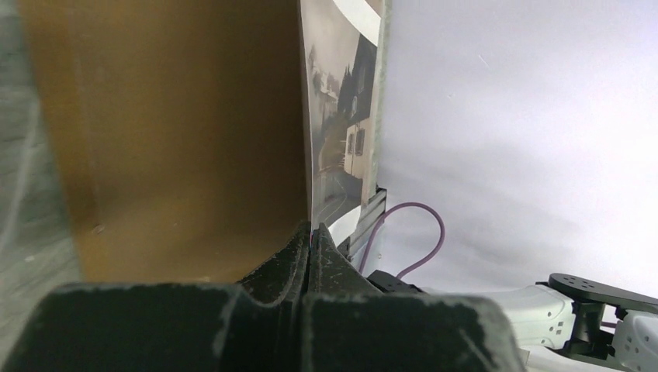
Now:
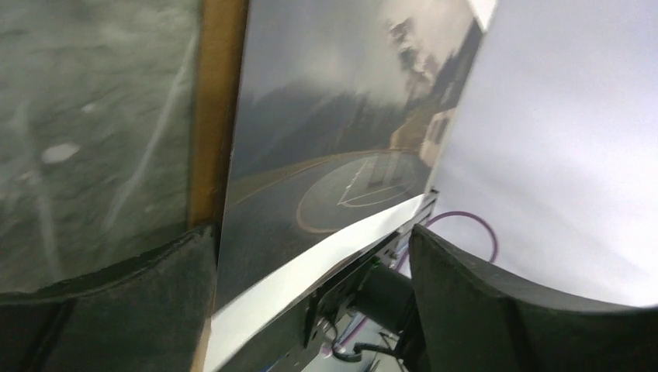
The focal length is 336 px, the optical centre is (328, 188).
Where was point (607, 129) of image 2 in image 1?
[511, 102]
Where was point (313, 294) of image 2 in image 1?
hidden
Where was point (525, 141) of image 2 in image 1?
[447, 126]
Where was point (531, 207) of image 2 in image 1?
[467, 185]
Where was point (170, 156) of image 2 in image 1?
[40, 208]
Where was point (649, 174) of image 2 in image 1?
[555, 135]
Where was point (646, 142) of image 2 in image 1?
[545, 108]
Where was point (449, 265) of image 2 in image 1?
on the gripper
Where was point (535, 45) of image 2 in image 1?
[434, 40]
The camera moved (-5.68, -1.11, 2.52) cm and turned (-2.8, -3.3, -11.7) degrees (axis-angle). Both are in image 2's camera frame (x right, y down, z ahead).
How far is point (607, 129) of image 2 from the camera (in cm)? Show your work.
In image 1: (511, 102)
Lens distortion: small
Without the rotation = (511, 102) rotated by (2.8, 3.3, 11.7) degrees = (555, 124)
Parallax in x = 555 - 607 = -52 px
Pixels from centre = 555 - 328 = 227 px
Depth = (focal length * move right - pixels from centre * move ahead) / parallax = (336 * (-5.68) - 227 * 2.52) / (-52) = (-1908.48 - 572.04) / (-52) = -2480.52 / (-52) = 47.7 cm
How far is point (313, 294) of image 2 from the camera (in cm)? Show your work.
In image 1: hidden, so can't triangulate
Depth by eye ~ 30.2 cm
